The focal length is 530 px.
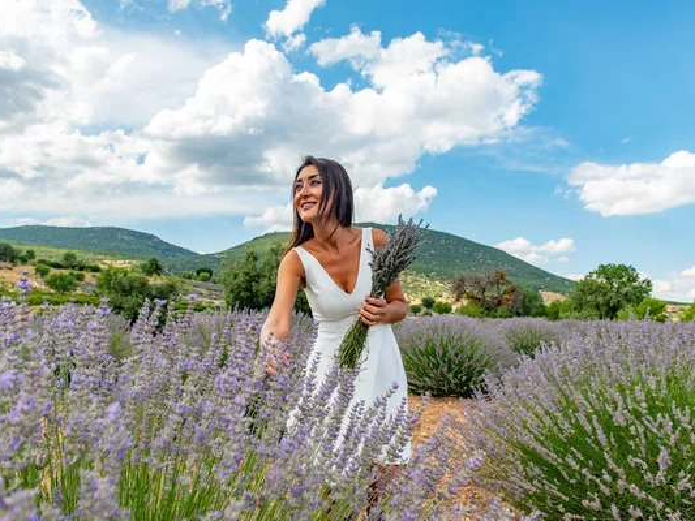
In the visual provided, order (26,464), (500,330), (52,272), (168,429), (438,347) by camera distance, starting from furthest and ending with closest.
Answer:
1. (52,272)
2. (500,330)
3. (438,347)
4. (168,429)
5. (26,464)

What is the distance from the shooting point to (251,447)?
1.33m

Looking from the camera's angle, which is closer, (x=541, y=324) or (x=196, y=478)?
(x=196, y=478)

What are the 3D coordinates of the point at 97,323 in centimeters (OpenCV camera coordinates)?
(-73, 18, 154)

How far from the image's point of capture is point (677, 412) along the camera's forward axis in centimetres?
257

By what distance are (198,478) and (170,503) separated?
0.27 ft

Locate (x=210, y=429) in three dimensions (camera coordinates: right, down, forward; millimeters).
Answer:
(-315, 388, 1218)

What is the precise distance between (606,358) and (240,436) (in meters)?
3.19

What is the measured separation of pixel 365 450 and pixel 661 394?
81.5 inches

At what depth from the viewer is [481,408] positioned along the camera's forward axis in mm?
3551

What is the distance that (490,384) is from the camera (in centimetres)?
392

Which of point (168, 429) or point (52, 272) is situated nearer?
point (168, 429)

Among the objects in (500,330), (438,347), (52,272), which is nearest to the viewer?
(438,347)

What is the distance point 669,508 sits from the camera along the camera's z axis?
239 centimetres

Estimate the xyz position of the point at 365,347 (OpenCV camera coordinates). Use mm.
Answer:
(86, 411, 2524)

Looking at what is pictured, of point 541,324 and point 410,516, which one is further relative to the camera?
point 541,324

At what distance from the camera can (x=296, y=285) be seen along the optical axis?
8.80ft

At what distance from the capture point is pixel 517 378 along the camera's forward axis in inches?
157

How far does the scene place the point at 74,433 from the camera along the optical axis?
1.00 m

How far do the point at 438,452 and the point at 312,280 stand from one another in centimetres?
121

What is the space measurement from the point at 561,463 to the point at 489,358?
419 cm

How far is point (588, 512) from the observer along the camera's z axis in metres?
2.68

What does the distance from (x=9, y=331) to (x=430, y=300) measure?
205 ft
